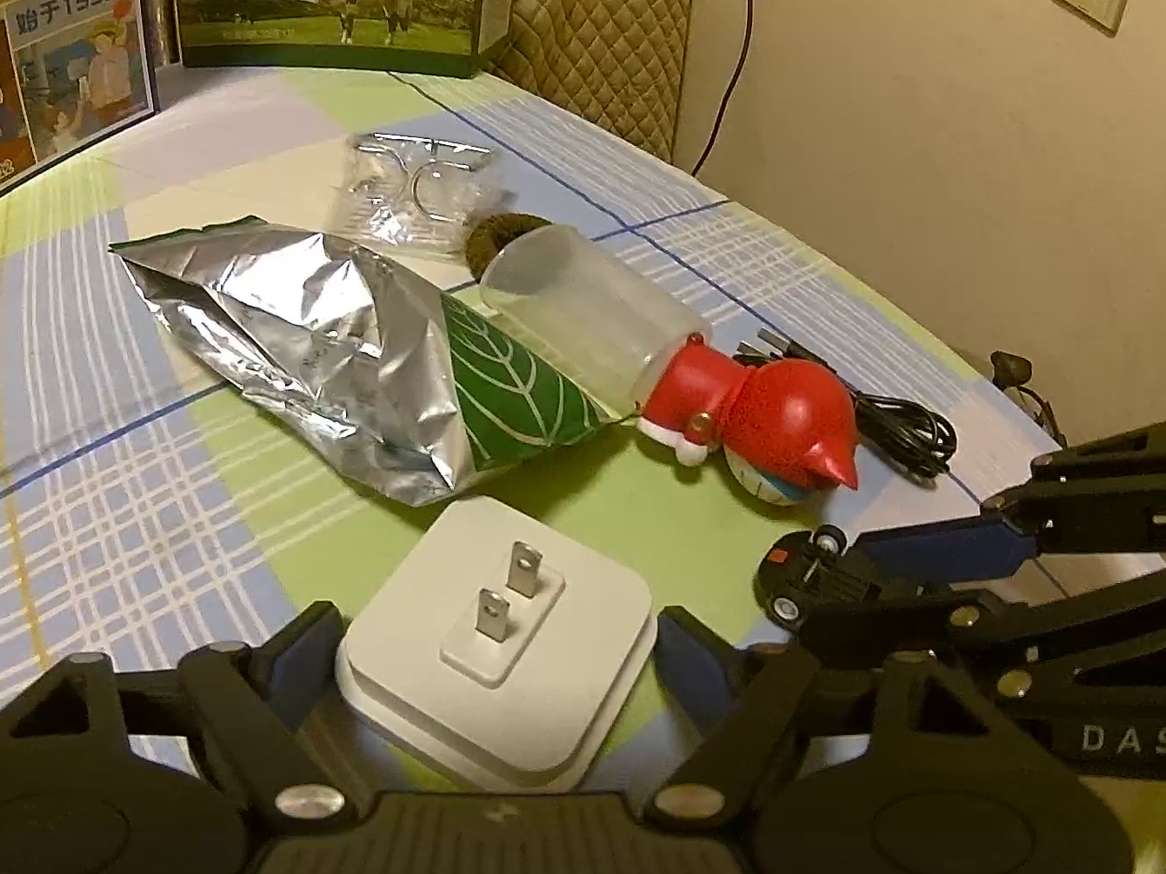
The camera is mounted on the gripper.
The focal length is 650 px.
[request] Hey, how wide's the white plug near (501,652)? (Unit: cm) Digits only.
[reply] 5.7
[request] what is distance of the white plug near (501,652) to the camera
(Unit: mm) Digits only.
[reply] 127
